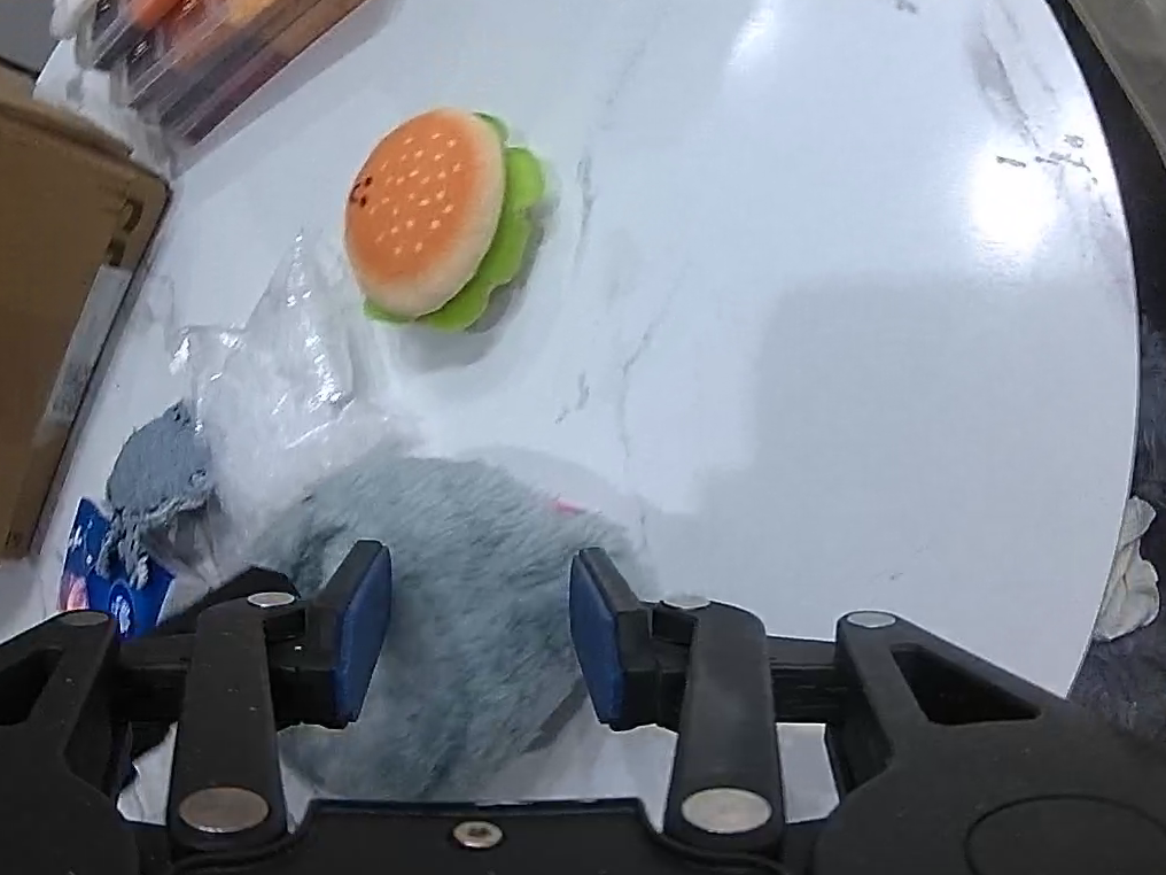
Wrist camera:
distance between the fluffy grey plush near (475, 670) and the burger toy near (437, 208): 5 inches
